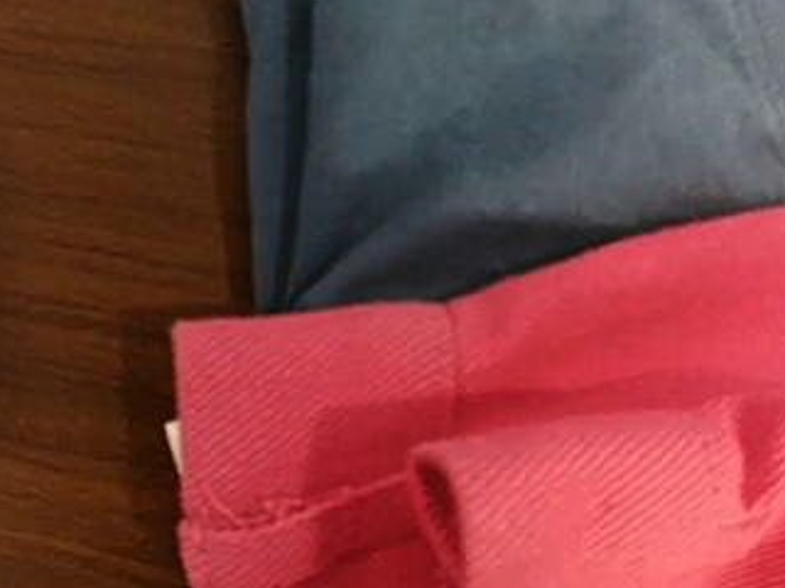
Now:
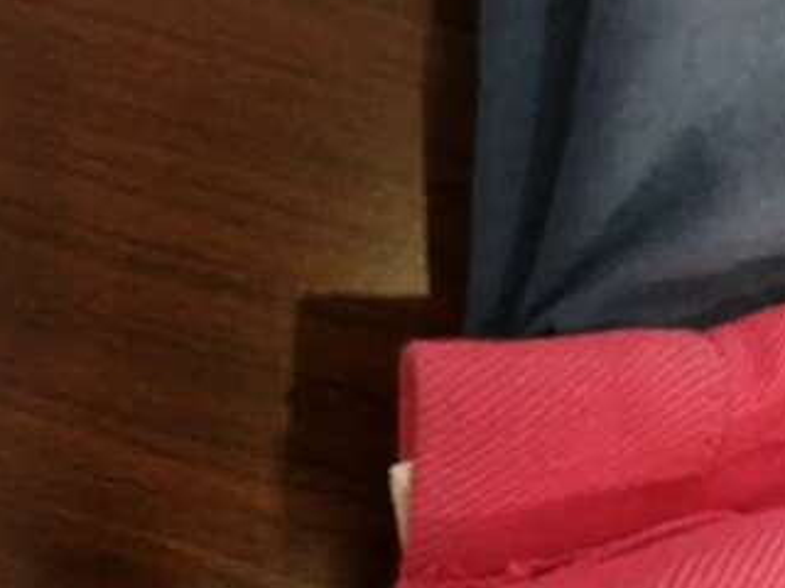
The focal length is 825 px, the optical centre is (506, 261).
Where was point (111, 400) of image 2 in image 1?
[10, 427]
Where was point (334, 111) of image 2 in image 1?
[165, 172]
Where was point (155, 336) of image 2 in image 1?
[40, 371]
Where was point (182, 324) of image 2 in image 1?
[60, 359]
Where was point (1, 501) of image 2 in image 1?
out of view
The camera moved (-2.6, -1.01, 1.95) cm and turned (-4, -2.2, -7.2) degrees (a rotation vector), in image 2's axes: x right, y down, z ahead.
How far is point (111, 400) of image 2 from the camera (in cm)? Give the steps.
Match in image 1: (10, 427)
Lens distortion: too large to triangulate
Estimated depth ≈ 10.4 cm
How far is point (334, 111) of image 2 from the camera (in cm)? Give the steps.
Match in image 1: (165, 172)
Lens distortion: too large to triangulate
Estimated depth ≈ 11.4 cm
